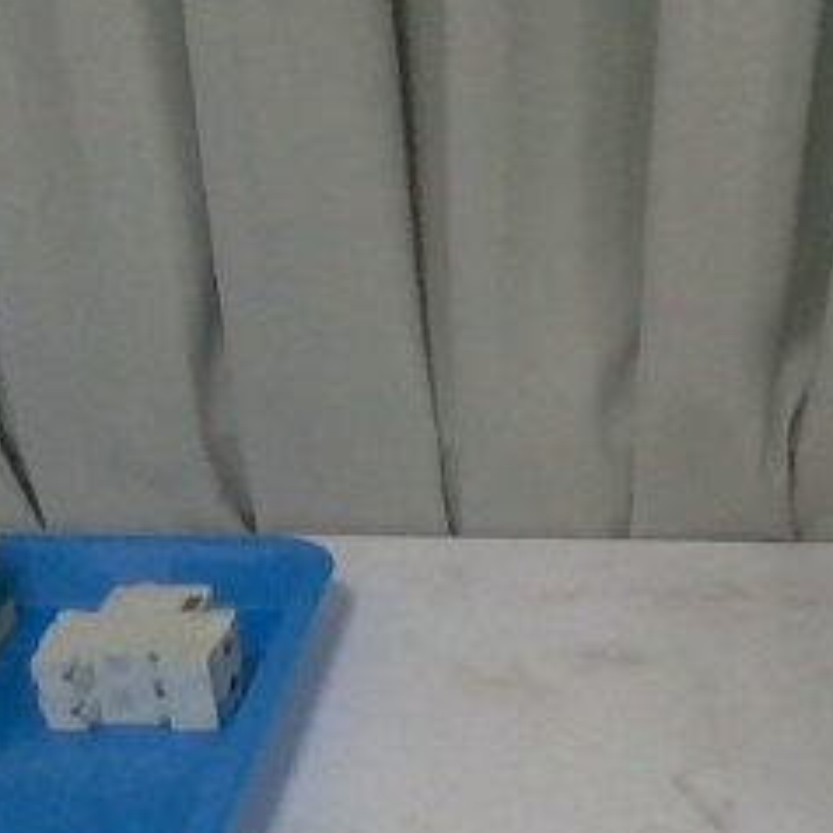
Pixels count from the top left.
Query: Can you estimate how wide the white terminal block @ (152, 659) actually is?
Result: 0.084m
